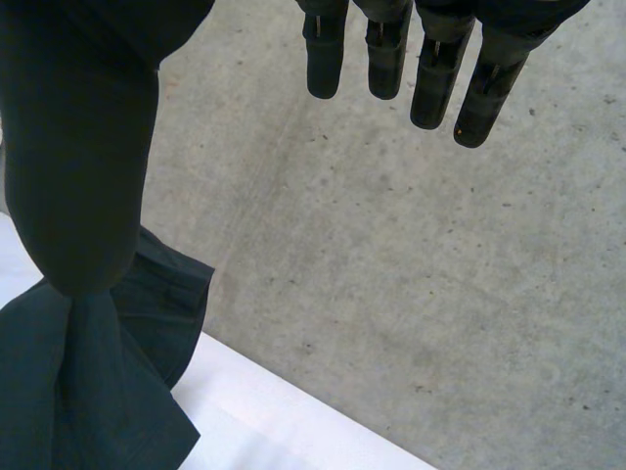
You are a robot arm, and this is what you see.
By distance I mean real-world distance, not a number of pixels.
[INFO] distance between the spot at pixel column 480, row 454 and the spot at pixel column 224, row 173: 65.9 cm
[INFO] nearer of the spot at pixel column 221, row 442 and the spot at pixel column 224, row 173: the spot at pixel column 221, row 442
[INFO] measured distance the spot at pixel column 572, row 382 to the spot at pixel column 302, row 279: 46.2 cm
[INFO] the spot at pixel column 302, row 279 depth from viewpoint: 69.4 cm
